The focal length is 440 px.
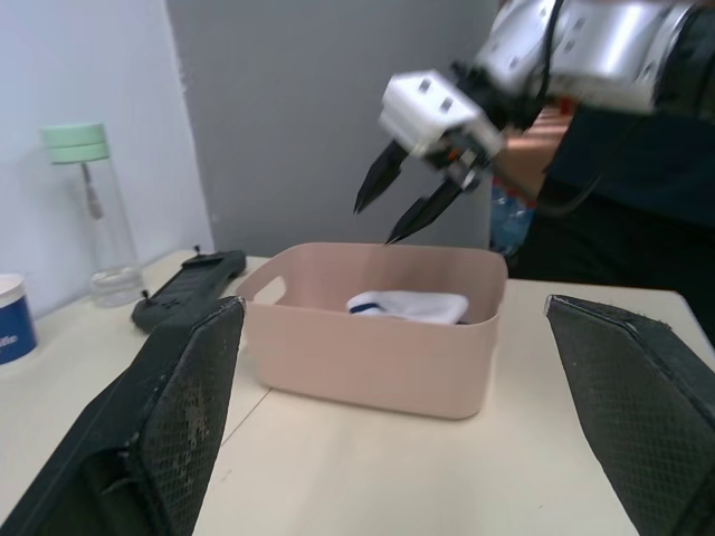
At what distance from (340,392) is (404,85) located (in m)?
0.249

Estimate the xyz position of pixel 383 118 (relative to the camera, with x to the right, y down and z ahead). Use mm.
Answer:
(17, -96, 287)

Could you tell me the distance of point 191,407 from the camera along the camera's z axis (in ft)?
0.228

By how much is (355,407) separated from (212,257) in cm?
38.1

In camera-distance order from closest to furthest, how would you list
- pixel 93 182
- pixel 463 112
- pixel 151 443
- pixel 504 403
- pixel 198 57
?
pixel 151 443, pixel 463 112, pixel 504 403, pixel 93 182, pixel 198 57

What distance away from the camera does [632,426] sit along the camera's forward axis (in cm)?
7.2

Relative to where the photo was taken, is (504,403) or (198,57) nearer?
(504,403)

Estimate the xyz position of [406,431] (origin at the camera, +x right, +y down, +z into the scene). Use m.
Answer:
(0.039, 0.132, 0.352)

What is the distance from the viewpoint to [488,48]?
0.303 meters

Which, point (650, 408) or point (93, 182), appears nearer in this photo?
point (650, 408)

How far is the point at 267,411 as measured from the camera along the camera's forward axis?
387 millimetres

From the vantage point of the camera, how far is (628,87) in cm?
26.9

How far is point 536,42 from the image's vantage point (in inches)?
11.23

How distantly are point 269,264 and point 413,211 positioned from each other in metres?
0.181

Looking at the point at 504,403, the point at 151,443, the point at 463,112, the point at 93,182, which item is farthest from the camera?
the point at 93,182

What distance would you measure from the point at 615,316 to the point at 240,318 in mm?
75

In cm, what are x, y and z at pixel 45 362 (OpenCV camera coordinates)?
(-35.3, 10.9, 49.7)

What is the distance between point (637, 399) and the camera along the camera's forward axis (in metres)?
0.070

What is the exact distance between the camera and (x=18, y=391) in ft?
1.469

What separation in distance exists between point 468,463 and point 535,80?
0.888 feet

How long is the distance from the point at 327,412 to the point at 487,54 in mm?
304

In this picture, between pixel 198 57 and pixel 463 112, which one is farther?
pixel 198 57

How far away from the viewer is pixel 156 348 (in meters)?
0.071
